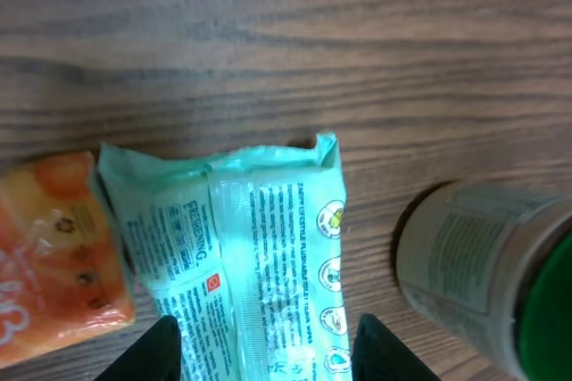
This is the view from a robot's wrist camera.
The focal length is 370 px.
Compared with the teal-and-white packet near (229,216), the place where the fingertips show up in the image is lower.
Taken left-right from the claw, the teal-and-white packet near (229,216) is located 0.010 m left.
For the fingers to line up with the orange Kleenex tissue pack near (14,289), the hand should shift 0.072 m left.
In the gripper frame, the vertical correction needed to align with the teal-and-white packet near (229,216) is 0.015 m up.
